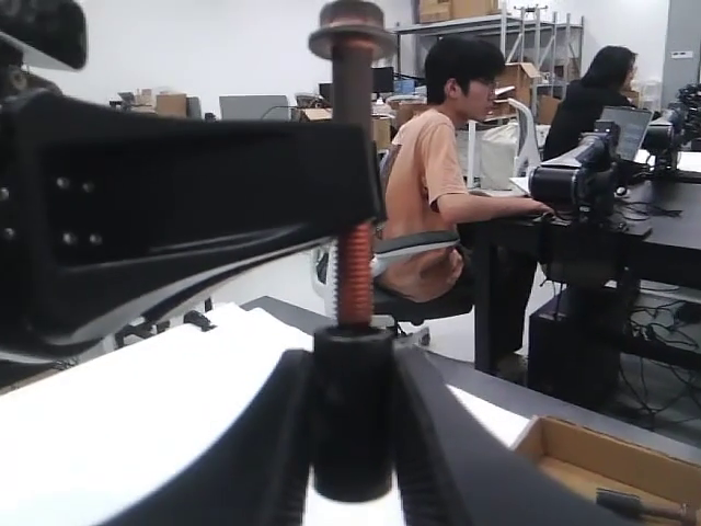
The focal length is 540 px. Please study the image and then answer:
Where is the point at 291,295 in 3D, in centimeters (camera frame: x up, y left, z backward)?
(-29.3, 32.4, -282.9)

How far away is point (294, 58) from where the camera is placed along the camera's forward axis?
458.6 centimetres

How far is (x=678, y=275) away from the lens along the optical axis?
1.159 m

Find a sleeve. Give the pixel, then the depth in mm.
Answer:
[352, 426], 108 mm

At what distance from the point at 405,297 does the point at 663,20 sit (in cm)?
470.8

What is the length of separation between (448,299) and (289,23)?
356.1cm

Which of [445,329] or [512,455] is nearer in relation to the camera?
[512,455]

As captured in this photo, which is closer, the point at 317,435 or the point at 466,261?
the point at 317,435

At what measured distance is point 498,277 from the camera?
153.8 cm

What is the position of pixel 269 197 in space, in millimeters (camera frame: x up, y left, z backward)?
(9, 19, -120)

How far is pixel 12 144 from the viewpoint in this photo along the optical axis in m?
0.113

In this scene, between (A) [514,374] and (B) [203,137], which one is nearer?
(B) [203,137]

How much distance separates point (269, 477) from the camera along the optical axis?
7.1 centimetres

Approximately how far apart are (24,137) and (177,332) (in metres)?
0.785

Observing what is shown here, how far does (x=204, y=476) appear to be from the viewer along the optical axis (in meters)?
0.071

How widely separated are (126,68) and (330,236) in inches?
159.38

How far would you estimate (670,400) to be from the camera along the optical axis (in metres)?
1.762

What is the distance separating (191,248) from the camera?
121 mm
